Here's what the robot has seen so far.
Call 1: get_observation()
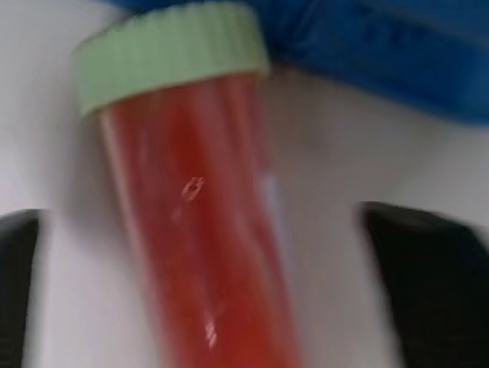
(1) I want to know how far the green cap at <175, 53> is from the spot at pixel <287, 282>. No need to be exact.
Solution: approx. 45 mm
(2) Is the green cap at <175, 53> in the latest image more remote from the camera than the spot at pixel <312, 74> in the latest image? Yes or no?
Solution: no
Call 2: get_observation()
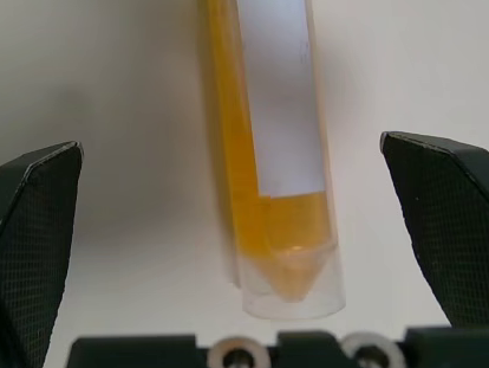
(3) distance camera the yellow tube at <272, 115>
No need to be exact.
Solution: approx. 124 mm
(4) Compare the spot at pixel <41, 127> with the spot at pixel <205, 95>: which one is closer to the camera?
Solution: the spot at pixel <41, 127>
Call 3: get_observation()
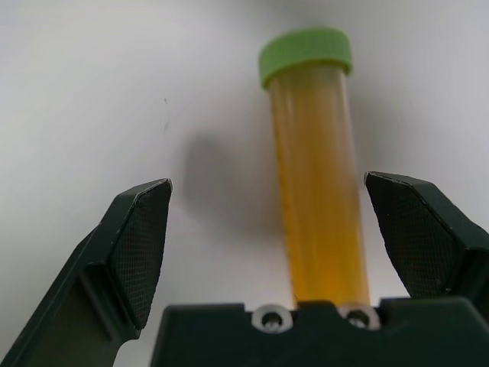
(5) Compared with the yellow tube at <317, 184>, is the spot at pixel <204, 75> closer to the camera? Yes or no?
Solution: no
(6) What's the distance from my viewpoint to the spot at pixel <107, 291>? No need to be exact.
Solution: approx. 62 mm
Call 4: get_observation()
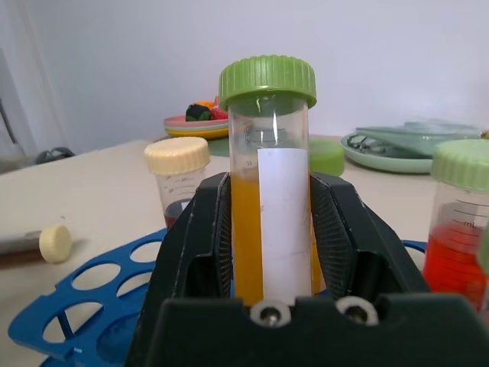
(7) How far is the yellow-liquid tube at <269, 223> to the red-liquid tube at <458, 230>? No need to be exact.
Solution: approx. 100 mm
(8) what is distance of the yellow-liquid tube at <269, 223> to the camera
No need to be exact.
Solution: approx. 94 mm
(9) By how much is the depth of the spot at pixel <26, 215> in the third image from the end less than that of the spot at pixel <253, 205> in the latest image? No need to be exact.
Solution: 26 mm
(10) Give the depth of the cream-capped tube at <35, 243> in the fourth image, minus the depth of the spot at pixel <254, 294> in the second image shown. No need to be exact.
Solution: 115 mm
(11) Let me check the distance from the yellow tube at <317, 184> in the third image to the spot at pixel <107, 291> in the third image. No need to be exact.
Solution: approx. 60 mm
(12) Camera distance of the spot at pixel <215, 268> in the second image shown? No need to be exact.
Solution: approx. 137 mm
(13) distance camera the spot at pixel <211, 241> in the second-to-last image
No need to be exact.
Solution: approx. 116 mm
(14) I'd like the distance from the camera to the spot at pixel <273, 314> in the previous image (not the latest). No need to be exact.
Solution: approx. 56 mm
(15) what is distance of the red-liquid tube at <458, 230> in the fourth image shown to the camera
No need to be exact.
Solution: approx. 136 mm
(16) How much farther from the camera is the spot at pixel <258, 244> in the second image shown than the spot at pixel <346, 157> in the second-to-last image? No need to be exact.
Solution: 44 mm
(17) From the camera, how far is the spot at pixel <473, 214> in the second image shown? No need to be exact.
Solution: approx. 77 mm
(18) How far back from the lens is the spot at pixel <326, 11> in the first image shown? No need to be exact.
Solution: approx. 113 mm
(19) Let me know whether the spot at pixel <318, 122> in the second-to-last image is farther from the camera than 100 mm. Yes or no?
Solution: no
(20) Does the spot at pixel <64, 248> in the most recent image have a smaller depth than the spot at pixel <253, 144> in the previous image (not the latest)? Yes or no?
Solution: no
